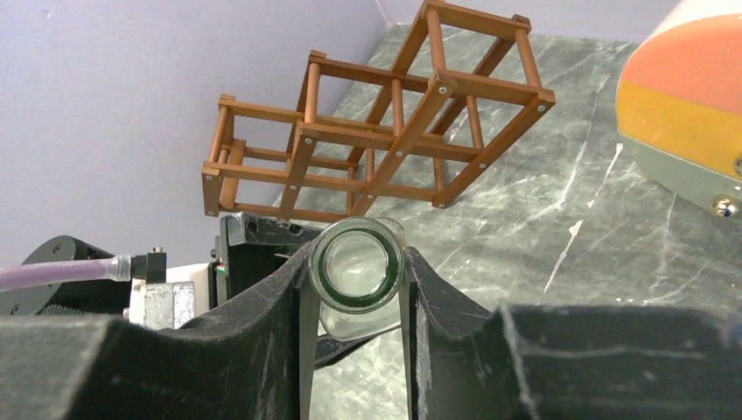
Do you know how far the fingertips are from the bottle at 356,253?
2.3 centimetres.

